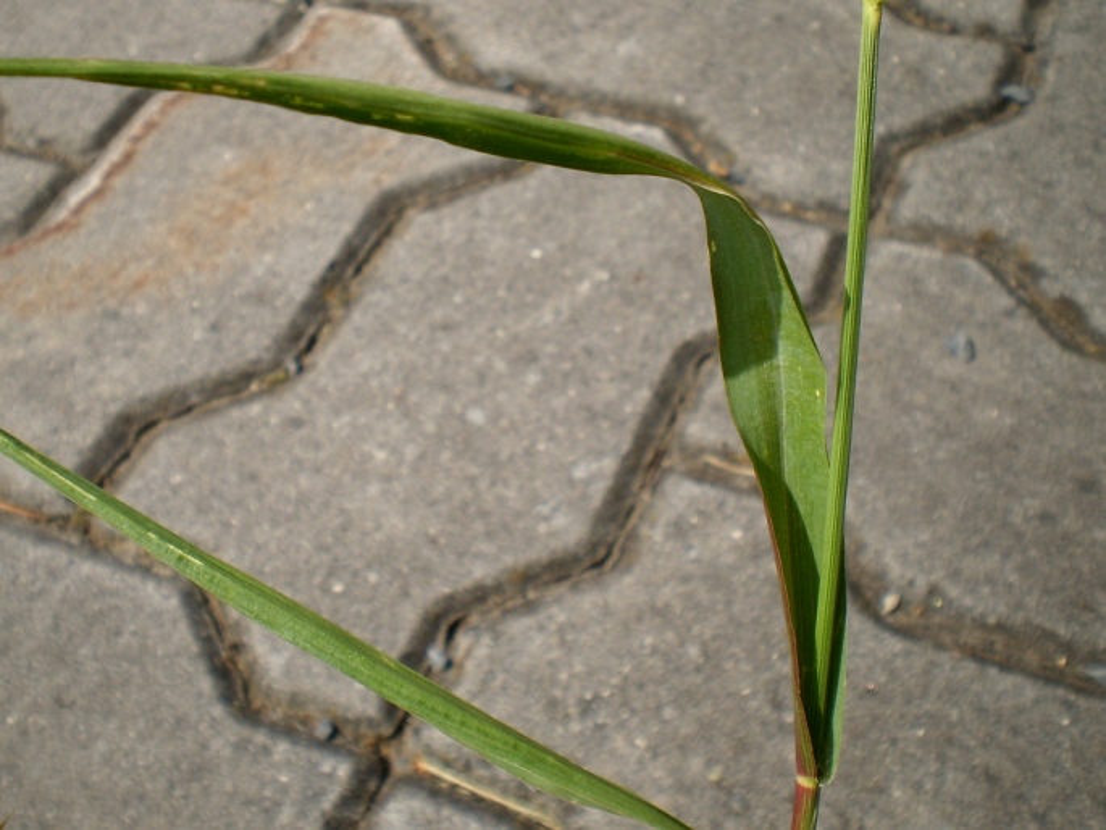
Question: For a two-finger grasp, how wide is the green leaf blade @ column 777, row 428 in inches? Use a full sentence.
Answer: The width across the green leaf blade @ column 777, row 428 works out to 0.7 in.

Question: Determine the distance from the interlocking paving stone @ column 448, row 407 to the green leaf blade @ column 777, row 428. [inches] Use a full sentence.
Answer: The vector from the interlocking paving stone @ column 448, row 407 to the green leaf blade @ column 777, row 428 has a length of 9.5 in.

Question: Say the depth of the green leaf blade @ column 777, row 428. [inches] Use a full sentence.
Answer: The distance from the camera to the green leaf blade @ column 777, row 428 comes out to 15.9 in.

